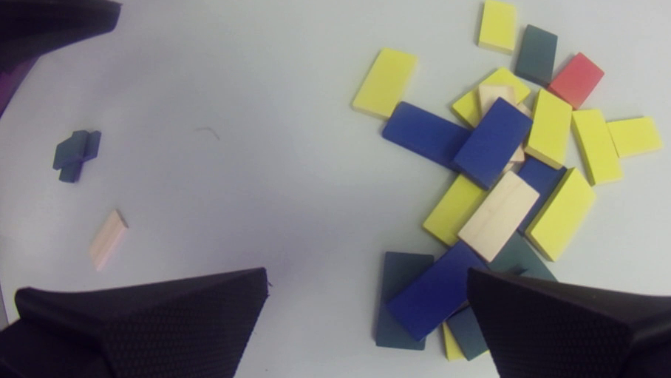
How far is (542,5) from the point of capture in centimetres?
17.2

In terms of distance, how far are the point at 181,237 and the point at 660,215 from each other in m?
0.267

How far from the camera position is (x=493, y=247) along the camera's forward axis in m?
0.130

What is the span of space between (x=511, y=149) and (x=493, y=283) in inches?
2.96

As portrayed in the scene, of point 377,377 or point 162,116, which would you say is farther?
point 162,116

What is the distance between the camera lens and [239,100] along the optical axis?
0.193m

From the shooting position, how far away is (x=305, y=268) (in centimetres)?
15.5

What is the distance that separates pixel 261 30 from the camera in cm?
20.8

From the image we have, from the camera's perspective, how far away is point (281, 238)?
16.1 cm

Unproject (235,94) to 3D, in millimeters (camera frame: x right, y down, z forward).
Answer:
(-62, -57, 195)

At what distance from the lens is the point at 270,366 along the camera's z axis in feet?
0.471

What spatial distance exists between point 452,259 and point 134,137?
214 mm

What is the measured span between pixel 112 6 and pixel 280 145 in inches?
4.46

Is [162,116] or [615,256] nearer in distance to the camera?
[615,256]

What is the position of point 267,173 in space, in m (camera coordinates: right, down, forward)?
(-0.035, -0.008, 0.173)

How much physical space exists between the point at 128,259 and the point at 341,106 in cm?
15.8

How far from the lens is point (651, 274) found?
113mm

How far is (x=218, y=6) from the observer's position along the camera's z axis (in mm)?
230

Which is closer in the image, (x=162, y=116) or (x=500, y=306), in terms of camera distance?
(x=500, y=306)

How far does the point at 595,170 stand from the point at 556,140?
28 millimetres

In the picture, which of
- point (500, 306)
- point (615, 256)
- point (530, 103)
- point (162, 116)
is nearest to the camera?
point (500, 306)

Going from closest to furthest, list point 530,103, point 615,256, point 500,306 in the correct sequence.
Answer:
point 500,306 < point 615,256 < point 530,103

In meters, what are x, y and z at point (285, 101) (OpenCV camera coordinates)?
(-0.028, -0.049, 0.185)
